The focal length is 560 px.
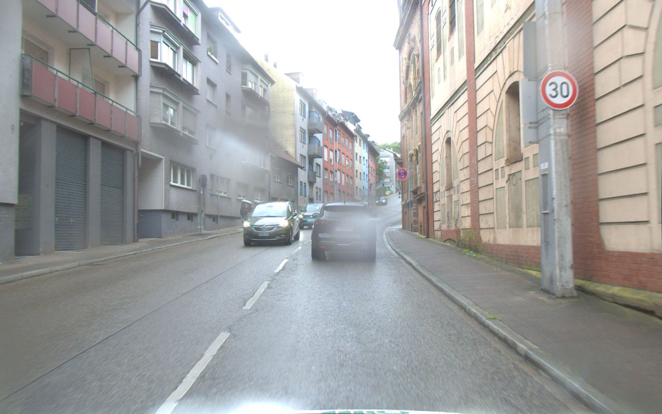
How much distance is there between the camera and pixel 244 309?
26.5 feet

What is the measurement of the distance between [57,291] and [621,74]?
10.5 meters

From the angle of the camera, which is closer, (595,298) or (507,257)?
(595,298)

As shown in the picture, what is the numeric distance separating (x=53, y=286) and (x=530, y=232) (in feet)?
33.1

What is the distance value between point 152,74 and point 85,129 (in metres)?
7.13

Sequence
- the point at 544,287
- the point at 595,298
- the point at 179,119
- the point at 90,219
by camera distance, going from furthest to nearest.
the point at 179,119 > the point at 90,219 > the point at 544,287 > the point at 595,298

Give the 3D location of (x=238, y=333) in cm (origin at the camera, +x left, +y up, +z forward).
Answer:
(120, -151, 679)

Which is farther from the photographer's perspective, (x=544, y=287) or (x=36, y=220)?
(x=36, y=220)

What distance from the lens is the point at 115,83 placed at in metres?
24.1

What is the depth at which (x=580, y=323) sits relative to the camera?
22.1 ft

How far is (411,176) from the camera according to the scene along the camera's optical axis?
28.4 meters

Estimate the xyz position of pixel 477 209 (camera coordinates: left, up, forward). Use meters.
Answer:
(-4.01, -0.16, 15.81)

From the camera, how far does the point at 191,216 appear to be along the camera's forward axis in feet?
105

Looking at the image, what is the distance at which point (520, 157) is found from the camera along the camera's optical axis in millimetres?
12121

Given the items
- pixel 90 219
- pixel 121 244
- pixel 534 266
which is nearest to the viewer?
pixel 534 266

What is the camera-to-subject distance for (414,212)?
28224 mm

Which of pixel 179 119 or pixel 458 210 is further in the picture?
pixel 179 119

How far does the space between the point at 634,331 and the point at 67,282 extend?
11145 millimetres

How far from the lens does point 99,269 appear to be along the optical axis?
14552 millimetres

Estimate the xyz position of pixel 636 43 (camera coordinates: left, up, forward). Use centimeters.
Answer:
(-411, 208, 761)

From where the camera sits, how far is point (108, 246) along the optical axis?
21.6 meters

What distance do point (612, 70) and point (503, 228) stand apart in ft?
19.5

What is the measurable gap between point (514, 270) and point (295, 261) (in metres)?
5.87
